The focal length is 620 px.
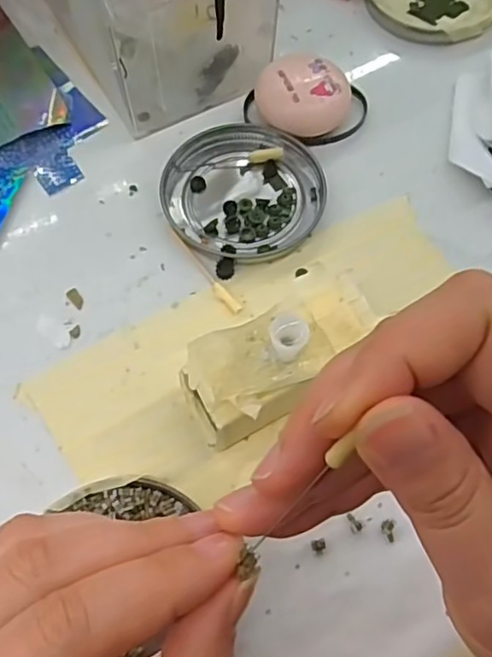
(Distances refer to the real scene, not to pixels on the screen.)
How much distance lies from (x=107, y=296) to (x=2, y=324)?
49 millimetres

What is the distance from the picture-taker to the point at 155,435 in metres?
0.26

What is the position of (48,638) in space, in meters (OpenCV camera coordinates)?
(-0.039, 0.061, 0.120)

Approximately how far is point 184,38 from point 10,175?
4.36 inches

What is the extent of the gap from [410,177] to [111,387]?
182 mm

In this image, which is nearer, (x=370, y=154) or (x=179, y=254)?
(x=179, y=254)

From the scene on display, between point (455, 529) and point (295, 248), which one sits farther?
point (295, 248)

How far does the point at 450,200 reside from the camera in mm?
306

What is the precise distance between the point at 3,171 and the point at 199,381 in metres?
0.17

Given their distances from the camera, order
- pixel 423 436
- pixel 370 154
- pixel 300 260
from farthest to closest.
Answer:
pixel 370 154, pixel 300 260, pixel 423 436

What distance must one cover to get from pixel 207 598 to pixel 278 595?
10.1 cm

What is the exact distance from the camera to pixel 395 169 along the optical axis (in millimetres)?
318

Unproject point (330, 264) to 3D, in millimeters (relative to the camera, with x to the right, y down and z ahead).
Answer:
(41, -31, 294)

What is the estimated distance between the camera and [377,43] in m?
0.35

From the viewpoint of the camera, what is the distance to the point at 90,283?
290 millimetres

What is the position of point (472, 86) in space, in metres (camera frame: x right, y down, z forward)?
(0.122, -0.130, 0.332)

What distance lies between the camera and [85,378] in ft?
0.89

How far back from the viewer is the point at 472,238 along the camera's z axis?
0.978ft

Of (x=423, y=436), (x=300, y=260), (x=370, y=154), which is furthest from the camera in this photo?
(x=370, y=154)

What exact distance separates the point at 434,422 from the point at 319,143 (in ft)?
0.75

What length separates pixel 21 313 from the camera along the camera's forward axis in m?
0.28

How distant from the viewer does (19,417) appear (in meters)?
0.26

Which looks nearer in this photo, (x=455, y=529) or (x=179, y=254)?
(x=455, y=529)
